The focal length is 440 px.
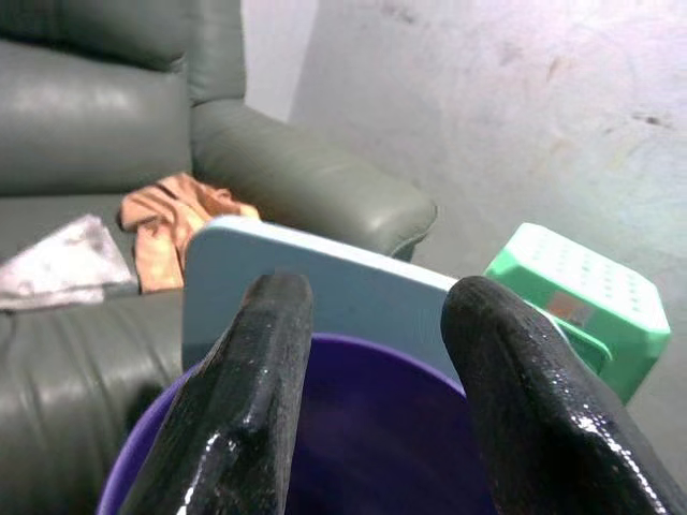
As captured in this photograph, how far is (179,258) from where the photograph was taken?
679mm

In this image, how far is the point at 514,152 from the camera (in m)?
1.007

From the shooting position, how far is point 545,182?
96.7cm

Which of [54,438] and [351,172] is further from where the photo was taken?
[351,172]

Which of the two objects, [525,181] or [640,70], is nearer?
[640,70]

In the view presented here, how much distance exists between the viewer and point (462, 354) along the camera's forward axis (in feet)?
0.307

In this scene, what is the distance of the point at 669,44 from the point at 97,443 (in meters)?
1.091

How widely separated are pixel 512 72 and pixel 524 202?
0.978 feet

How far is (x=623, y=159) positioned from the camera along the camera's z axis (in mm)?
867

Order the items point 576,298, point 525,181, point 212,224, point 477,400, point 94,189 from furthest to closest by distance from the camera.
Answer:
point 525,181 > point 94,189 > point 576,298 > point 212,224 > point 477,400

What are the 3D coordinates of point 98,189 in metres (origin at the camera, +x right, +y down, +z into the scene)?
(-0.464, -0.129, 0.803)

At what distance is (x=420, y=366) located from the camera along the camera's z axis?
0.375 m

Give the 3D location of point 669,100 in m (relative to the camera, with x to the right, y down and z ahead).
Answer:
(0.603, -0.299, 0.812)

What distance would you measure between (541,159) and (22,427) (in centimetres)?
100.1

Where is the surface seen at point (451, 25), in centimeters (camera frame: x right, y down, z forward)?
(25.8, -58.4, 107.9)

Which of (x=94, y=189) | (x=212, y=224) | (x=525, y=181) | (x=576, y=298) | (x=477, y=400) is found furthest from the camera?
(x=525, y=181)

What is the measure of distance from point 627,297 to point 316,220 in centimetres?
52.8

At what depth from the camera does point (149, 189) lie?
77.8 centimetres

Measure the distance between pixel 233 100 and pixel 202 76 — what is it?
0.279 feet

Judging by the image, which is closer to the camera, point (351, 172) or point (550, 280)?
point (550, 280)

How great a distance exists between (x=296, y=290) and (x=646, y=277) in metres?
0.982

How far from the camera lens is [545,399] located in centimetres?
6.0

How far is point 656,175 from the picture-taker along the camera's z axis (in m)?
0.836
